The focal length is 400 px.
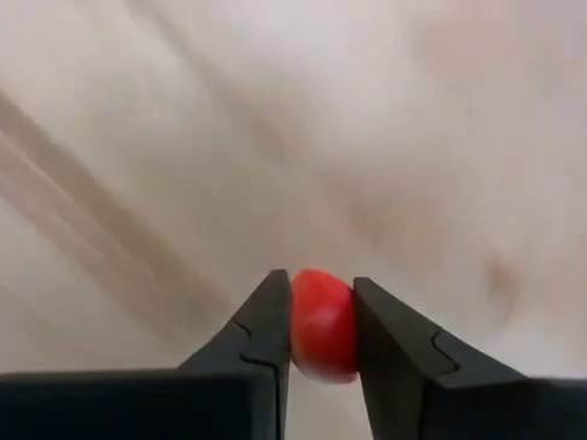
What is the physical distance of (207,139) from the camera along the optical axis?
0.117 metres

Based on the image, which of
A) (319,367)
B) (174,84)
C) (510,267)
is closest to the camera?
(319,367)

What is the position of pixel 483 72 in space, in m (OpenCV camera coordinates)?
(0.057, -0.044, 0.119)

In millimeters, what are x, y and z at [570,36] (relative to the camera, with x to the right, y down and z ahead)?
(83, -55, 119)

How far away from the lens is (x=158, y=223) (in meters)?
0.122

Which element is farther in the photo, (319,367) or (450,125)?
(450,125)

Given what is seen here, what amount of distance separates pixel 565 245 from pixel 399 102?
0.253 feet

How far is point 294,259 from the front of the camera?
0.422ft

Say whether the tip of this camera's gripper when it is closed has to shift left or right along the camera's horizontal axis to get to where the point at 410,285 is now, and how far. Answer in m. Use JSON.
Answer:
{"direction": "right", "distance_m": 0.030}

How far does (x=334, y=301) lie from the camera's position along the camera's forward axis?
0.093 metres

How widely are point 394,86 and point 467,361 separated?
0.273 ft

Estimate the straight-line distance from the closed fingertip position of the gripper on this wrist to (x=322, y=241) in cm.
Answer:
2.2

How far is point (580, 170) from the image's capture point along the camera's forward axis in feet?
0.425

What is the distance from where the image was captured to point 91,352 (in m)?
0.131

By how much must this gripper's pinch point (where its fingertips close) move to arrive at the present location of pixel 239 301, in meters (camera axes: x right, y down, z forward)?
(-0.027, 0.008, 0.021)

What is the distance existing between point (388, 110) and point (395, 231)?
0.038 meters

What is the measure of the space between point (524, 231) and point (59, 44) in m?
0.153

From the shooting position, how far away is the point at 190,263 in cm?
12.6

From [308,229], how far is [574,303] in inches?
3.95

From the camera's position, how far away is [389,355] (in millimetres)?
75

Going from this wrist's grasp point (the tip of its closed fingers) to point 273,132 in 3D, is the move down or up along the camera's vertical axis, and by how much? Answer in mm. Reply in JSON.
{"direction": "up", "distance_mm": 45}

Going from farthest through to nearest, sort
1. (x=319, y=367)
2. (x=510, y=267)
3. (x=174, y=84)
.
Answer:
(x=510, y=267)
(x=174, y=84)
(x=319, y=367)

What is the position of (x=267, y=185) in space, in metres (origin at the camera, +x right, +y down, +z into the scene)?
(-0.008, -0.011, 0.122)

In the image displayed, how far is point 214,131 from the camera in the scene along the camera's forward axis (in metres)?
0.117

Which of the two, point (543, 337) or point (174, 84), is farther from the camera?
point (543, 337)

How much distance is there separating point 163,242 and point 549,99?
0.421ft

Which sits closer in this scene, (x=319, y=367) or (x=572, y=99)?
(x=319, y=367)
